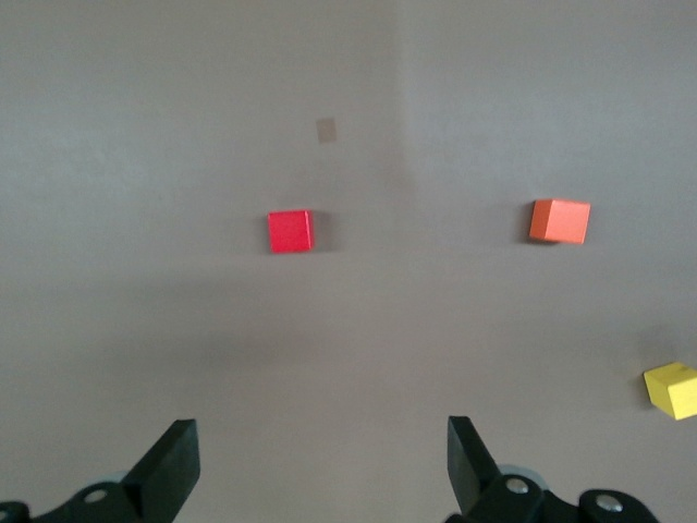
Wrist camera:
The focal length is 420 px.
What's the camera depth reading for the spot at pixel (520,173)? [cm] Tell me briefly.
Somewhere near 54.4 cm.
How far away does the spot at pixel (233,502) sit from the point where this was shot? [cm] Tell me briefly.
Roughly 61.3 cm.
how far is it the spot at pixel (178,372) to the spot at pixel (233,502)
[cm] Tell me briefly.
Approximately 21.2 cm.
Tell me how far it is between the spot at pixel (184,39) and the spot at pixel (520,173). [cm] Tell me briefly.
45.7 cm or so.
